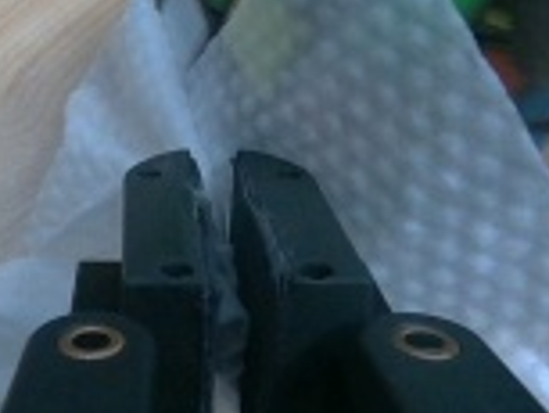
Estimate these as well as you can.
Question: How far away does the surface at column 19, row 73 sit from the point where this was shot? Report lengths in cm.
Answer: 19.8 cm

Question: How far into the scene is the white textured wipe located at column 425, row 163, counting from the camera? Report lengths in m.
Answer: 0.090 m

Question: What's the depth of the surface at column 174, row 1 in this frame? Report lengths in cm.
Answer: 12.7 cm

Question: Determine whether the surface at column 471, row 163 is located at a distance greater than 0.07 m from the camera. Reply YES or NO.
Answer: YES

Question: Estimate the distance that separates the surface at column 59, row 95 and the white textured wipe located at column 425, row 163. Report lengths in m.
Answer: 0.133 m

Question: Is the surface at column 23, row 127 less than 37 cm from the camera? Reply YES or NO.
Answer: YES

